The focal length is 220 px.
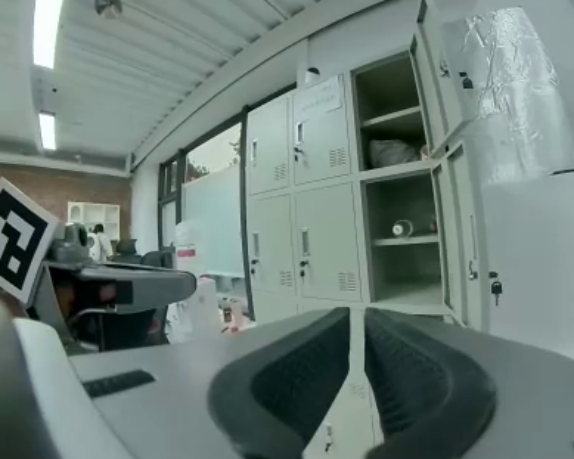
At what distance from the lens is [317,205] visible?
0.838 meters

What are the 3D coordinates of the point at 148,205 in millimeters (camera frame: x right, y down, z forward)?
(-2738, -389, 4322)

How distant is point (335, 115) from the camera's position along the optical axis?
770mm

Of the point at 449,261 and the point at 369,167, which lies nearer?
the point at 449,261

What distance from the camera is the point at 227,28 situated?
156.3 cm

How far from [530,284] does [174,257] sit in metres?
2.296

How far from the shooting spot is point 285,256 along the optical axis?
965 mm

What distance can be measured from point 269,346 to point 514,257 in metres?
0.623

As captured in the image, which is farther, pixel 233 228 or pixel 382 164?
pixel 233 228

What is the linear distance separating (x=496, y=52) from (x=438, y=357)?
0.947 m

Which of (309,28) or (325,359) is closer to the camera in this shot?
(325,359)

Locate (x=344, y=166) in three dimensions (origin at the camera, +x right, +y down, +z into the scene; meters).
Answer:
(0.198, -0.225, 0.752)

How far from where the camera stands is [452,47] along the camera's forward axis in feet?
0.988

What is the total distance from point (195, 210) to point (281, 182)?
2.624 m

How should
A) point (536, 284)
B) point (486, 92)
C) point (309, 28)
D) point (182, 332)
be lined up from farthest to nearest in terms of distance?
point (182, 332) → point (309, 28) → point (486, 92) → point (536, 284)

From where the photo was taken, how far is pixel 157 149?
148.12 inches

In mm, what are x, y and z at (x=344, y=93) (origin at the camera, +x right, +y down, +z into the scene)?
(196, -519, 738)

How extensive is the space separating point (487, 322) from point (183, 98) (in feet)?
11.584

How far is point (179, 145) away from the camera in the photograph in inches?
141.02

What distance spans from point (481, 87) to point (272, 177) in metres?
0.910

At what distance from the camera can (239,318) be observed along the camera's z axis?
2257 millimetres

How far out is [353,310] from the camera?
0.756m

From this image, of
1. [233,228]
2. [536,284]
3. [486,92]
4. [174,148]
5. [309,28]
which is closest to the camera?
[536,284]
